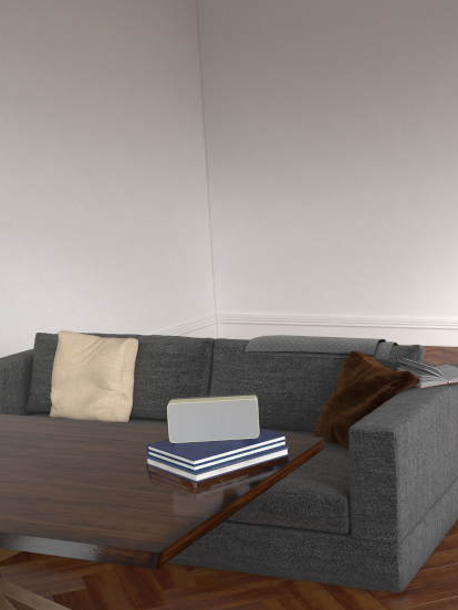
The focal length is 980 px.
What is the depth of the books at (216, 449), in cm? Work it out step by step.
Edge pixels: (148, 455), (285, 440)
Real size ≈ 42.3 cm
Apparent size = √((285 - 148)² + (455 - 440)²) = 138 px
Depth = focal length · real size / apparent size = 980 · 42.3 / 138 = 300.4 cm
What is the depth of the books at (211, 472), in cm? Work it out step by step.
Edge pixels: (148, 465), (287, 454)
Real size ≈ 42.7 cm
Apparent size = √((287 - 148)² + (465 - 454)²) = 139 px
Depth = focal length · real size / apparent size = 980 · 42.7 / 139 = 301.1 cm
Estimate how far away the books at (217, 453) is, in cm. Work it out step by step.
Edge pixels: (149, 457), (286, 444)
Real size ≈ 42.2 cm
Apparent size = √((286 - 149)² + (457 - 444)²) = 138 px
Depth = focal length · real size / apparent size = 980 · 42.2 / 138 = 299.7 cm
